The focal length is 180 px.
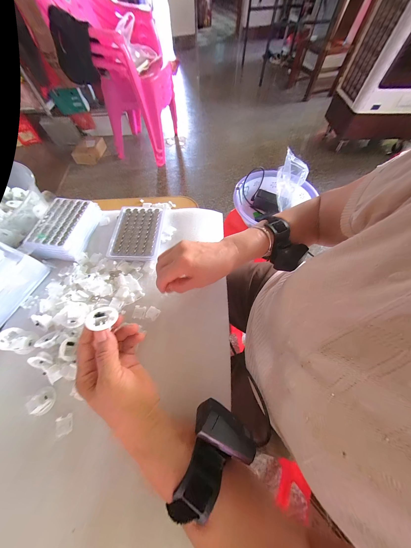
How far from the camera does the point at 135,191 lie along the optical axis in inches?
61.67

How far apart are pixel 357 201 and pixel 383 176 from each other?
32mm

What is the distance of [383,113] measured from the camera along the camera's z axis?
5.006 ft

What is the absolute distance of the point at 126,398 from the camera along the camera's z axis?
18.7 cm

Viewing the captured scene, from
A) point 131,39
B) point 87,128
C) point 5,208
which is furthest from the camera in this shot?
point 87,128

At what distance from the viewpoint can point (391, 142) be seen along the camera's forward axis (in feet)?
6.019

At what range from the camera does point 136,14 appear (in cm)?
145.8

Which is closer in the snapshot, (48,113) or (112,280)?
(112,280)

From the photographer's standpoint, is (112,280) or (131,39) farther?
(131,39)

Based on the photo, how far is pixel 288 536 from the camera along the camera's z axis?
17.9 centimetres

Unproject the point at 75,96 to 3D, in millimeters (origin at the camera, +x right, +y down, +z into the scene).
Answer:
(-1215, -1658, 1718)

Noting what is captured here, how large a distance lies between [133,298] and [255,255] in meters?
0.219

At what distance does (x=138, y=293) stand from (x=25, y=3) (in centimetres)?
227.5

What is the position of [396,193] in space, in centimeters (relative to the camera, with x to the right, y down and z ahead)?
(18.5, -7.8, 17.8)

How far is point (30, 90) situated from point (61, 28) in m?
0.794

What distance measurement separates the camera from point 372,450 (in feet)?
0.442

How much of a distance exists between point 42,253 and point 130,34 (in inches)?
79.73

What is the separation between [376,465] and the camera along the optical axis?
0.425ft

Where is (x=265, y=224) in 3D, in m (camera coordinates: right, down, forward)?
(0.098, -0.080, 0.299)

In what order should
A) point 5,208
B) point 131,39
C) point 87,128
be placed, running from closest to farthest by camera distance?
point 5,208 < point 131,39 < point 87,128

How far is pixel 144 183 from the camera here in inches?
62.96

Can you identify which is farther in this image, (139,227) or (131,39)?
(131,39)

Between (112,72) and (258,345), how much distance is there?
1.907m
